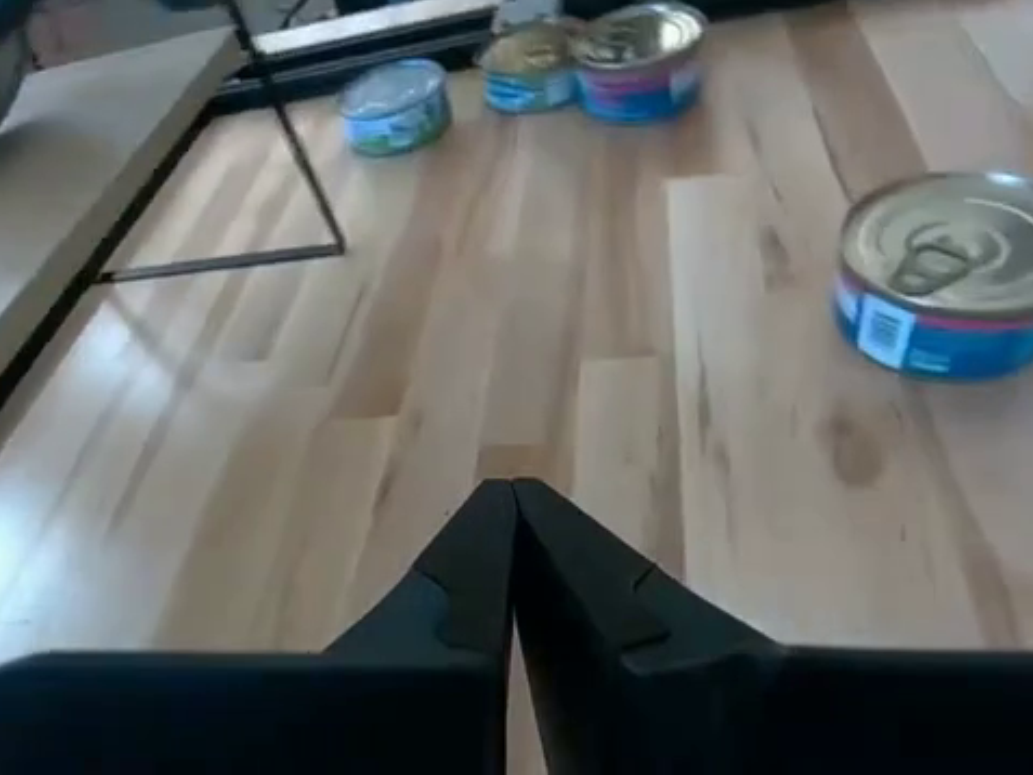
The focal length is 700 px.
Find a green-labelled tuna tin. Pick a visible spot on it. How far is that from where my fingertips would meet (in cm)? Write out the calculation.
Where the fingertips would meet: at (518, 514), depth ≈ 11.0 cm
Green-labelled tuna tin: at (393, 102), depth ≈ 51.1 cm
Forward = object depth - fingertip depth = 51.1 - 11.0 = 40.1 cm
Right of the fingertips ≈ -5.4 cm
Down from the fingertips ≈ -23.0 cm
Total distance = sqrt(forward^2 + right^2 + down^2) = sqrt(40.1^2 + (-5.4)^2 + (-23.0)^2) = 46.5 cm
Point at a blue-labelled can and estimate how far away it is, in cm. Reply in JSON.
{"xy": [527, 63], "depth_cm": 49.9}
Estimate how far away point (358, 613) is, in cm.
28.1
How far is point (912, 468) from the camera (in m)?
0.260
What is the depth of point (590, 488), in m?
0.291
